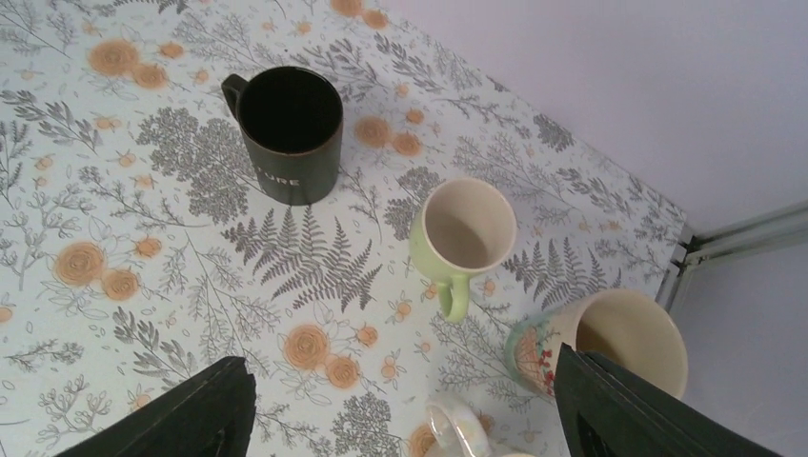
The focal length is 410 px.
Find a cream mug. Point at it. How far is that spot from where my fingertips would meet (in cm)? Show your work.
Where the fingertips would meet: pixel (414, 377), depth: about 9.5 cm
Cream mug: pixel (616, 323), depth: about 33.6 cm
Ahead = object depth - fingertip depth = 33.6 - 9.5 = 24.1 cm
Right of the fingertips: about 17.2 cm
Down from the fingertips: about 4.1 cm
Total distance = sqrt(ahead^2 + right^2 + down^2) = sqrt(24.1^2 + 17.2^2 + 4.1^2) = 29.9 cm
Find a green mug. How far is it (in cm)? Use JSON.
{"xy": [464, 224], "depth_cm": 39.7}
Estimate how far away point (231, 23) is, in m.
0.465
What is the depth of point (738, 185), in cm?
43.9
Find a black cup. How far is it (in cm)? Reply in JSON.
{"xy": [284, 105], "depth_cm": 36.6}
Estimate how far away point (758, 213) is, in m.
0.453
